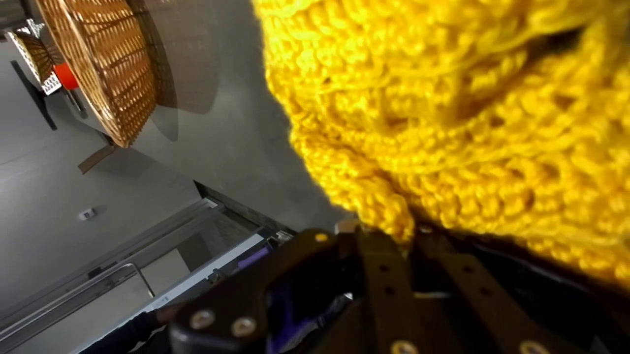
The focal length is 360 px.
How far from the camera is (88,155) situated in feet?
9.165

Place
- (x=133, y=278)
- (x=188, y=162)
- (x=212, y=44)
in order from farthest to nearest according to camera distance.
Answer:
(x=133, y=278) → (x=188, y=162) → (x=212, y=44)

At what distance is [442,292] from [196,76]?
25.6cm

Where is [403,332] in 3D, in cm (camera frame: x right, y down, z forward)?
(1.8, 3.1, 7.2)

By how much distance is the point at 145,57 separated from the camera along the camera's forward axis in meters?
0.348

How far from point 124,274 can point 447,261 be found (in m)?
3.569

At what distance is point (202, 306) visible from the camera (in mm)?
89

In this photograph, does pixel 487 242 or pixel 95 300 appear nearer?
pixel 487 242

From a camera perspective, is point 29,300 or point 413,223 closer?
point 413,223

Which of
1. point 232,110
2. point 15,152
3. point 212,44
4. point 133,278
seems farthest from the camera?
point 133,278

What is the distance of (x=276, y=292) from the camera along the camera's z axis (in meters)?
0.095

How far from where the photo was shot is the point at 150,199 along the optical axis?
331.4 cm

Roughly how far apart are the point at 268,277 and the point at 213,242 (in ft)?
11.596

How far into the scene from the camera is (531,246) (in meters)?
0.104

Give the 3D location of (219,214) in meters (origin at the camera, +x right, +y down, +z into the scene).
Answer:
(-0.946, 0.357, 3.550)

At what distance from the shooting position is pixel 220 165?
354 millimetres

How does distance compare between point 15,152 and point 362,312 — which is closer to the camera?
point 362,312

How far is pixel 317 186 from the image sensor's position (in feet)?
0.743

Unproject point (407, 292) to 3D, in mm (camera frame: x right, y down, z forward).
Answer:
(22, 28, 88)

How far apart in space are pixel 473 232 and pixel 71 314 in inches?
141.27

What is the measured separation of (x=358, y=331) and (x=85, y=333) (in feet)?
11.643

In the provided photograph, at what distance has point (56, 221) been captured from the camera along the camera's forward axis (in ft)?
9.249

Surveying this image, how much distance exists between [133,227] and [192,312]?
142.84 inches
